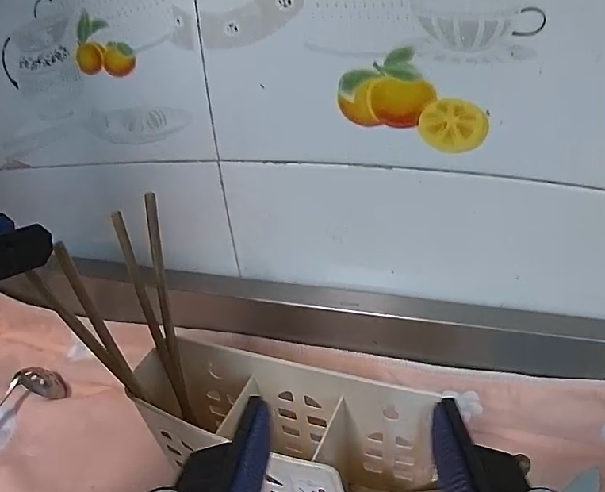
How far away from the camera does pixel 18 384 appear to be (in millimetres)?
448

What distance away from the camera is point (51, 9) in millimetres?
343

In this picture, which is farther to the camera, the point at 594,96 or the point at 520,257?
the point at 520,257

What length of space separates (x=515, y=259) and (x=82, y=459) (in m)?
0.417

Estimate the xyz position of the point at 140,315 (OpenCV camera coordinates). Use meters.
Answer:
(-0.161, 0.066, 0.463)

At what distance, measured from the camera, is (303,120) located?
0.332m

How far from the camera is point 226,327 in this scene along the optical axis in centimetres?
42.7

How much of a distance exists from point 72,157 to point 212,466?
1.330 ft

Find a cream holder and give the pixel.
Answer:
(315, 463)

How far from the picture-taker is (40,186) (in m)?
0.459

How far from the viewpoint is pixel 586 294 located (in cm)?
32.2

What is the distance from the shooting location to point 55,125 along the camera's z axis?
1.337 ft

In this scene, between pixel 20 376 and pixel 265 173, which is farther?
pixel 20 376

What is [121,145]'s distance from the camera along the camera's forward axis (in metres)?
0.396

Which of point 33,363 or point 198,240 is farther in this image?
point 33,363

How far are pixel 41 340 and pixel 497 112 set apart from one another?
539 mm

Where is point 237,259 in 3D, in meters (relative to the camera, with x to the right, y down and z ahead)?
(-0.056, 0.012, 0.419)

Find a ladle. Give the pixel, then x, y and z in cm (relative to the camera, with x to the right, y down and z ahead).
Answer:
(42,383), at (-28.0, 13.9, 45.3)

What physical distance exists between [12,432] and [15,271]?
0.348 meters
